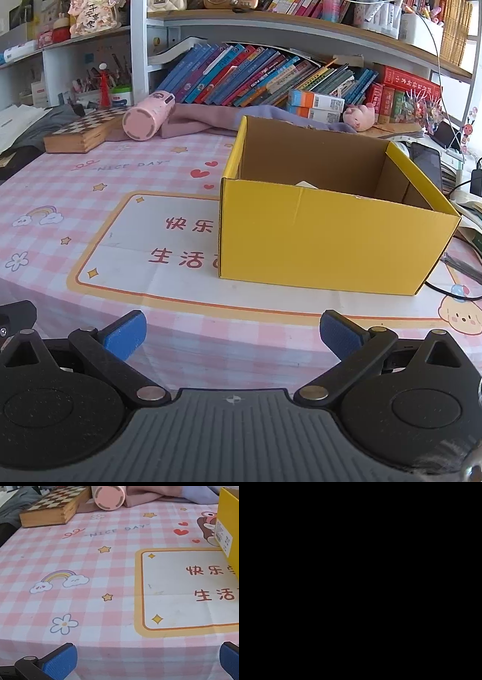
At what distance from the camera does the pink checked tablecloth near (x=60, y=565) appear?
A) 62 centimeters B) 41 centimeters C) 92 centimeters
Answer:
B
Please compute the straight-line distance between the pink cylindrical bottle near (x=109, y=490) and the pink checked tablecloth near (x=60, y=565).
A) 53 centimeters B) 101 centimeters C) 28 centimeters
Answer:
C
Estimate the real-world distance between pixel (x=235, y=541) and the wooden chessboard box near (x=54, y=507).
A) 45 centimeters B) 68 centimeters
Answer:
A
What's the distance to the wooden chessboard box near (x=54, y=507) from the camera position?
A) 55 centimeters B) 26 centimeters C) 12 centimeters D) 6 centimeters
Answer:
A
From where this photo was taken, how far away is the pink cylindrical bottle near (x=109, y=490)?
A) 57 centimeters B) 33 centimeters
Answer:
A
What's the distance to pixel (x=56, y=614) from the camera position?
A) 31 centimeters B) 62 centimeters C) 8 centimeters D) 16 centimeters
Answer:
A
pixel (x=107, y=511) vs pixel (x=53, y=603), which is further away
A) pixel (x=53, y=603) B) pixel (x=107, y=511)
Answer:
B
What's the depth of pixel (x=235, y=541) in this frame?
A) 33 centimeters B) 60 centimeters
Answer:
A
